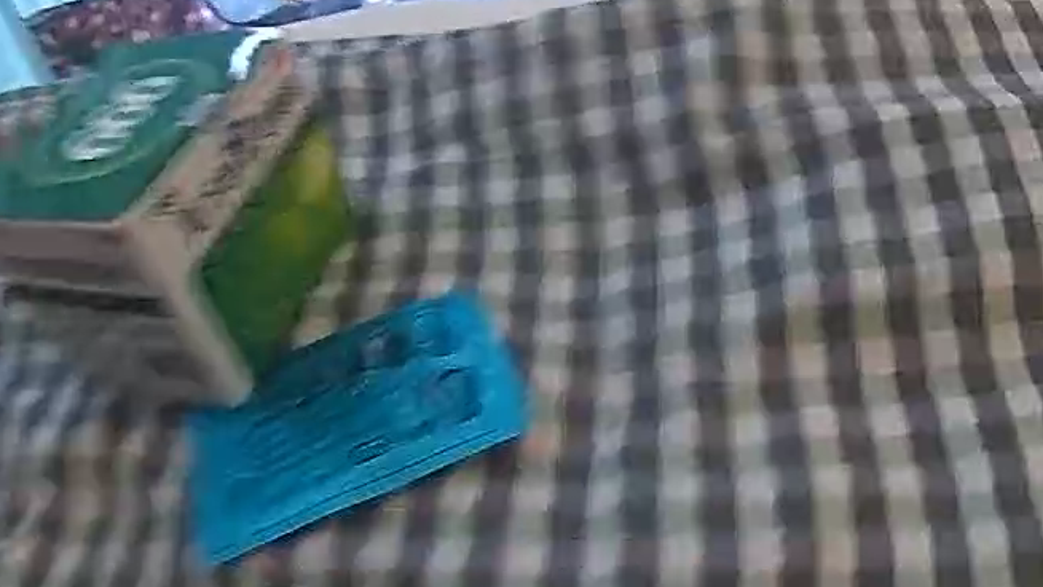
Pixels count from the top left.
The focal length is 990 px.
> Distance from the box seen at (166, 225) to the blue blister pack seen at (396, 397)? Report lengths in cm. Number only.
7.9
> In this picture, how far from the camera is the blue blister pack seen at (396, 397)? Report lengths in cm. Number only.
27.4
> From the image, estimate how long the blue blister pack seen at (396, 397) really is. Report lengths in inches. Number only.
4.0
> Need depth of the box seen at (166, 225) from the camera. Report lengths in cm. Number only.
24.8
